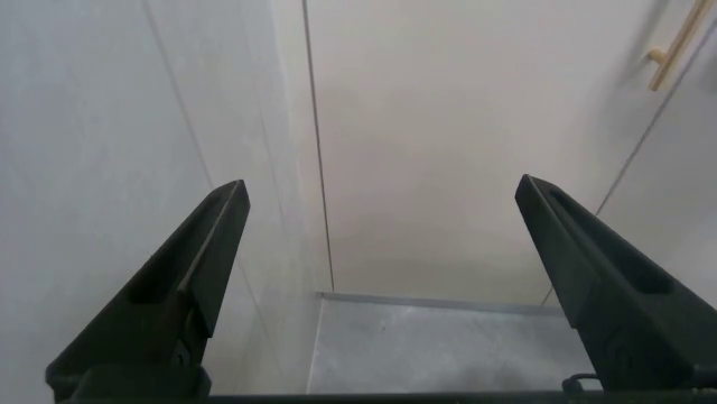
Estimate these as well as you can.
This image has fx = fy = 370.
How far is the spot at pixel column 270, row 253 from where the picture was taken? Use mm. Answer: 403
Find the depth of the spot at pixel column 621, row 220. Use mm. Answer: 551
What depth would a depth sensor at the camera report for the spot at pixel column 290, row 374? Use mm. Answer: 539
